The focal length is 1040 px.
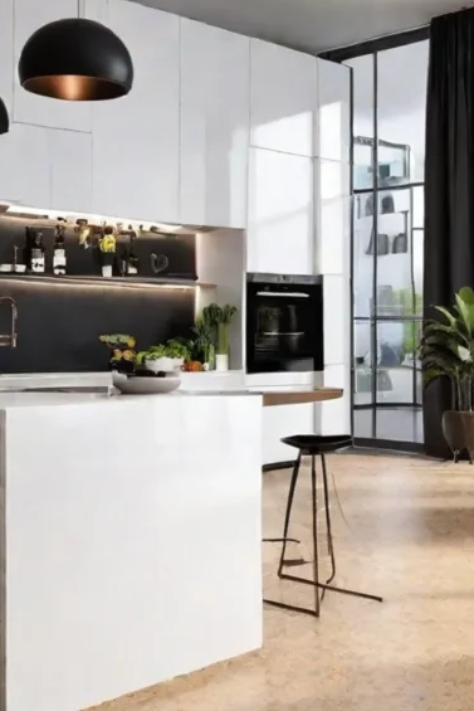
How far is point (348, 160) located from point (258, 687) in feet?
19.7

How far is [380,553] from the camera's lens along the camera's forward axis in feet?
15.6

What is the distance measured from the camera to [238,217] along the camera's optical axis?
748 cm

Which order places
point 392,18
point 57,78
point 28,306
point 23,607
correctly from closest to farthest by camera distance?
point 23,607
point 57,78
point 28,306
point 392,18

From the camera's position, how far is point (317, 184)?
8.08m

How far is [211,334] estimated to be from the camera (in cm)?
763

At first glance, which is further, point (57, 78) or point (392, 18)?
point (392, 18)

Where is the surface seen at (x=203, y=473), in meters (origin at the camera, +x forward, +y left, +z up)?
(3.18, 0.10, -0.36)

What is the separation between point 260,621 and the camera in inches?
132

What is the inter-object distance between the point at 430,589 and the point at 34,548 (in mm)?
1930

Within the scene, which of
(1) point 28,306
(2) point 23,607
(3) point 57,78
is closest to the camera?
(2) point 23,607

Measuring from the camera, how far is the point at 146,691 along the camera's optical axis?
9.73 feet

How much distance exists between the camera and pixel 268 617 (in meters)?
3.73

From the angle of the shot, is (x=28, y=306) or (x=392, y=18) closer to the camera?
(x=28, y=306)

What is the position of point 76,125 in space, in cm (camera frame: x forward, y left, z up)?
(643, 99, 142)

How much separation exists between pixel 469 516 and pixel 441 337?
7.64 ft

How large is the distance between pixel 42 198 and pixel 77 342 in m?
1.25

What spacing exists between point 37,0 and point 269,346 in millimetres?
2943

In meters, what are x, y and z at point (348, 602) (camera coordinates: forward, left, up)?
(3.90, -0.42, -0.93)

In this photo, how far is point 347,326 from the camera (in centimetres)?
838

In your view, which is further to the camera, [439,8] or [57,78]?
[439,8]

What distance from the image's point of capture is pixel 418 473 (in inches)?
290

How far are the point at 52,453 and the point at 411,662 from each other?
1.31m
